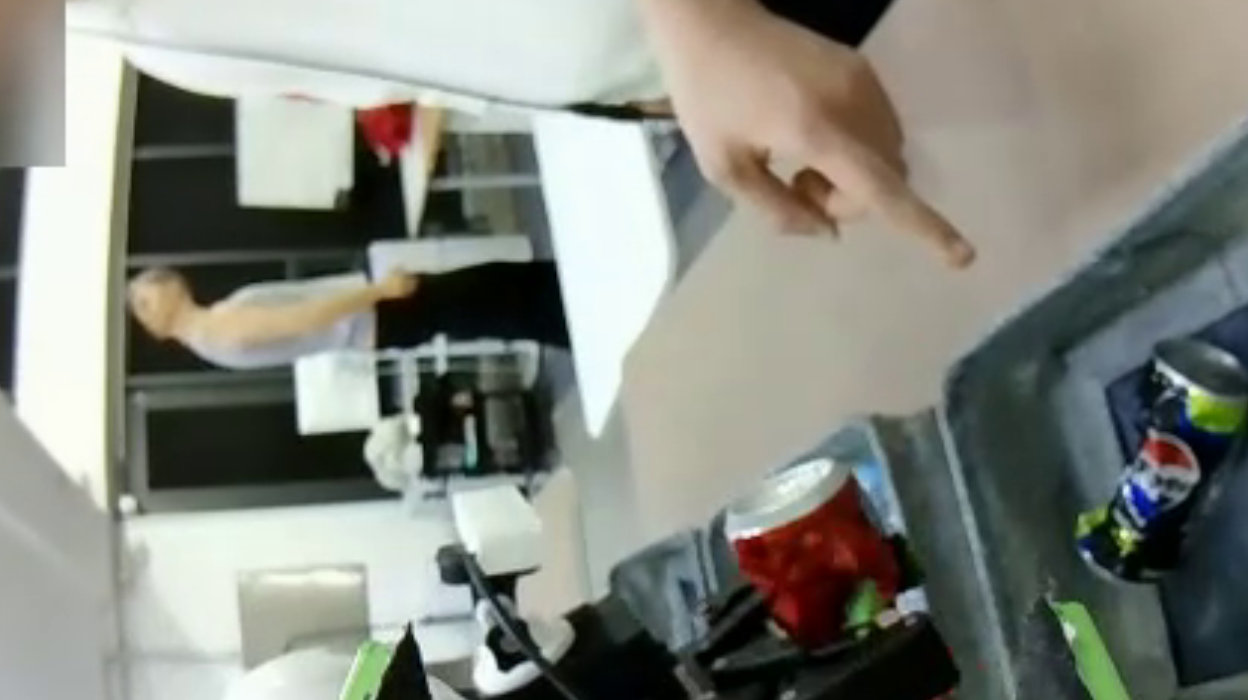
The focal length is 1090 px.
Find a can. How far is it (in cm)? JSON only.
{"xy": [808, 543], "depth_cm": 39.7}
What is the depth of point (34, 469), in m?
4.53
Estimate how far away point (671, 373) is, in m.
1.21
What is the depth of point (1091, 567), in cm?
52.9
